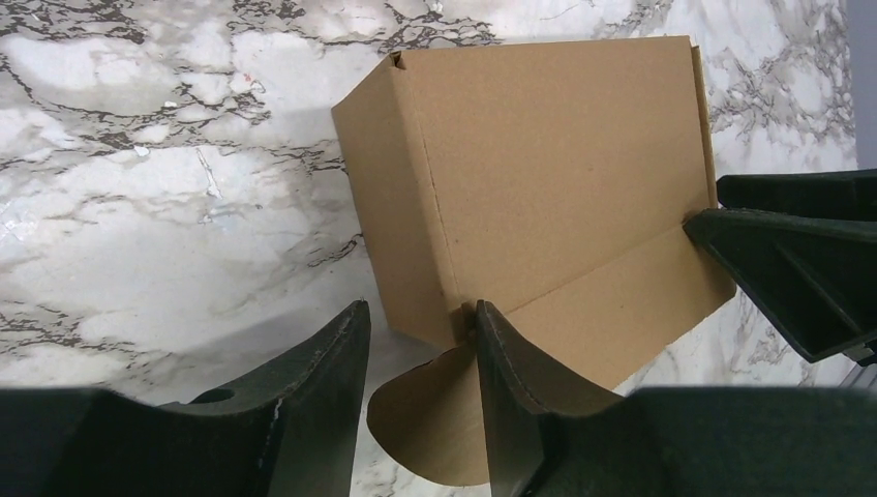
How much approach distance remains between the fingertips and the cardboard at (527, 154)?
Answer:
About 4.9cm.
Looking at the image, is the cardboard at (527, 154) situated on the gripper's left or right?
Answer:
I'd say right.
